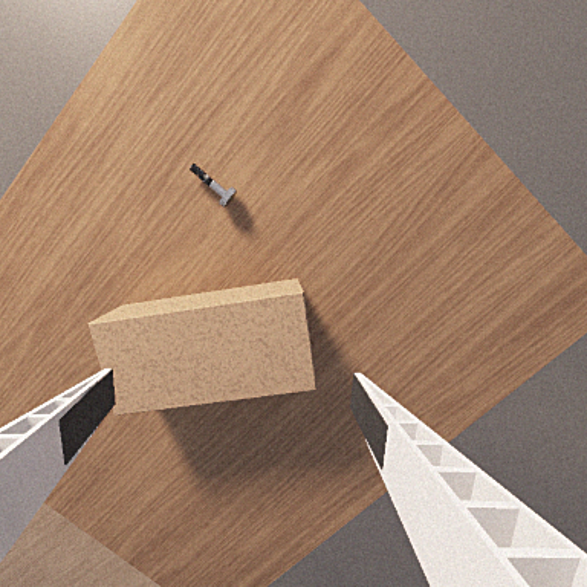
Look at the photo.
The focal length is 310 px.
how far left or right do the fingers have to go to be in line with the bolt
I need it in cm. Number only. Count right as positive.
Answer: -1.8
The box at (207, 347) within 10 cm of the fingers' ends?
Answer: yep
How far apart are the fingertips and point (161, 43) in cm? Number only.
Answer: 21.4
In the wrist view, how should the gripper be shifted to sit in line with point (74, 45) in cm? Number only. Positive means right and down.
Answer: [-10.7, -18.0]
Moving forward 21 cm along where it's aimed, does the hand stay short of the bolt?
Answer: nope
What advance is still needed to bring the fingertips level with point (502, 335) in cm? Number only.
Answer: 9.4
